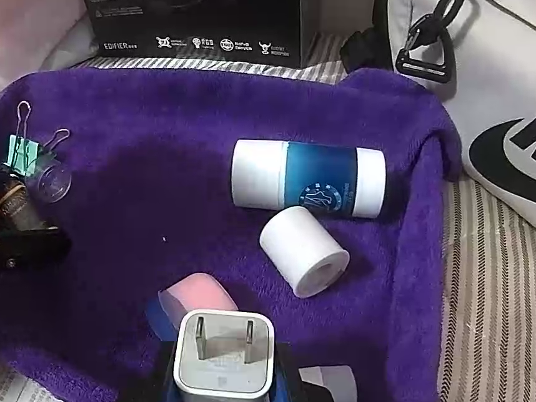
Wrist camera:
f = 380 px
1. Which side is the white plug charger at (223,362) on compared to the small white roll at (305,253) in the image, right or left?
left
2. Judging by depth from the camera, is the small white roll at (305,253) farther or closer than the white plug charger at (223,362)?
farther
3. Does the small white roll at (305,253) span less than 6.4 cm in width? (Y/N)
Y
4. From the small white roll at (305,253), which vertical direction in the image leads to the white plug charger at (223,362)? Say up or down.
down
